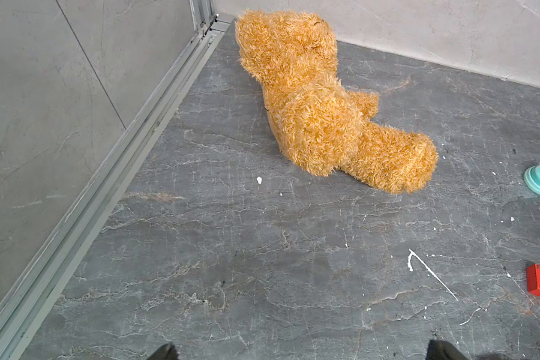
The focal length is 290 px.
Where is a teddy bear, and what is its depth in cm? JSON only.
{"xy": [327, 135], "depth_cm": 22.0}
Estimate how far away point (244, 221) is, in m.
0.332
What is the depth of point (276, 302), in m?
0.291
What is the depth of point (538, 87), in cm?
54.7
